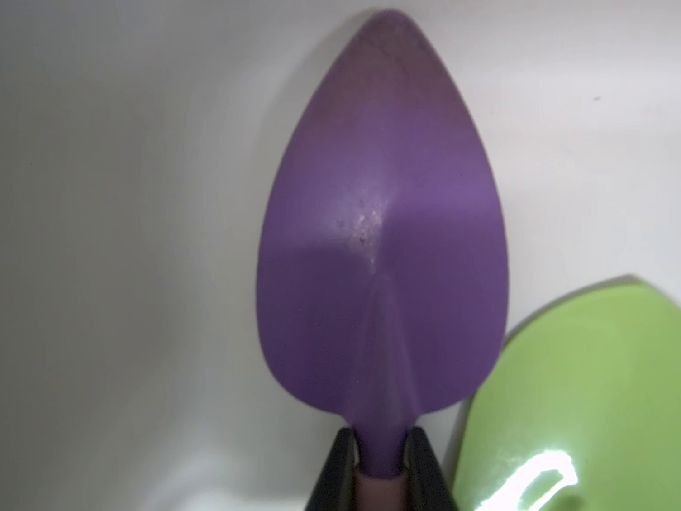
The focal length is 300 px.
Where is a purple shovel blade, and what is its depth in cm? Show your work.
Position in the image: (381, 284)
Edge pixels: (261, 237), (505, 250)
Apparent span = √((505 - 261)² + (250 - 237)²) = 244 px
Physical span ≈ 6.8 cm
Depth = focal length · physical span / apparent span = 300 · 6.8 / 244 = 8.4 cm
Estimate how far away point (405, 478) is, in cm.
7.9
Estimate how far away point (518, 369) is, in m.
0.093
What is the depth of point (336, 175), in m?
0.079
